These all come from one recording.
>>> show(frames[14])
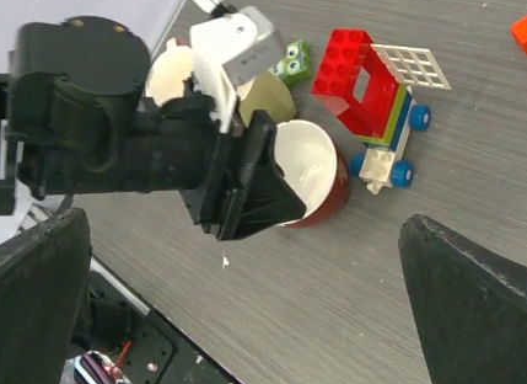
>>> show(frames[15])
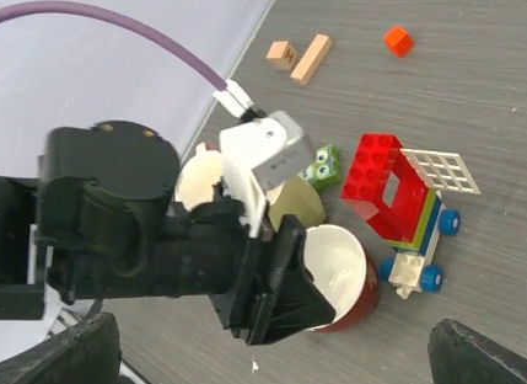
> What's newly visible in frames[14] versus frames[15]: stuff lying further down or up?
Down.
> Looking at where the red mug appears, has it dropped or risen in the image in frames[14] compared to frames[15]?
Risen.
